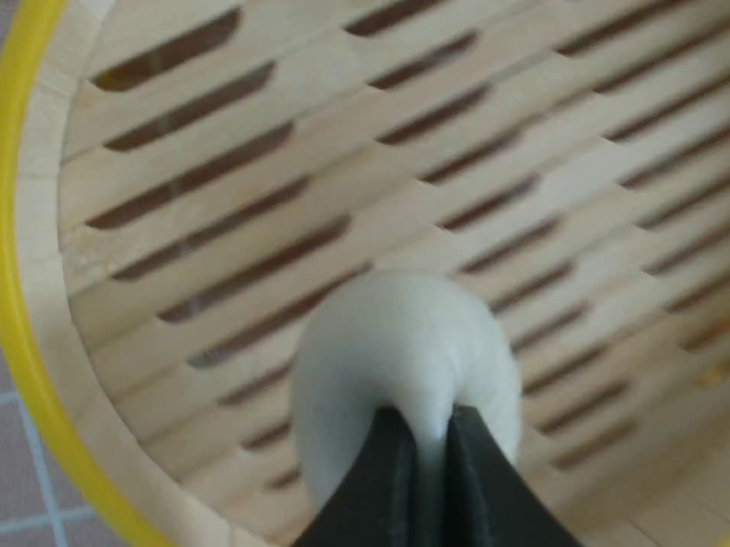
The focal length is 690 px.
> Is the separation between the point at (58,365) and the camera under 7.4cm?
no
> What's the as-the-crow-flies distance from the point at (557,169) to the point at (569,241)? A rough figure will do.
around 2cm
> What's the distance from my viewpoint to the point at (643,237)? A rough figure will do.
around 19cm
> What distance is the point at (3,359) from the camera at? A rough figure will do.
around 19cm
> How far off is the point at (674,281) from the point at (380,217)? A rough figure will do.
around 9cm
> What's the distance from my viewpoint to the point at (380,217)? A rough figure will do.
around 18cm
